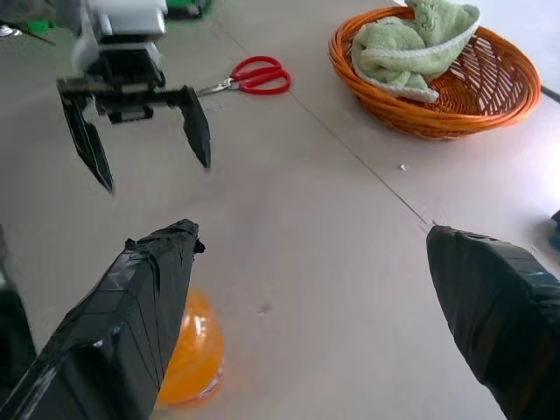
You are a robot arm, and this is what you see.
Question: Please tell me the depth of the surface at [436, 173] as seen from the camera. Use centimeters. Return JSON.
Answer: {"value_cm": 43.4}

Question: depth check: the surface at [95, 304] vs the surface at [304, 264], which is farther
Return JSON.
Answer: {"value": "surface at [304, 264]"}

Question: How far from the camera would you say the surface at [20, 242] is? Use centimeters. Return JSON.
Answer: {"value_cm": 34.1}

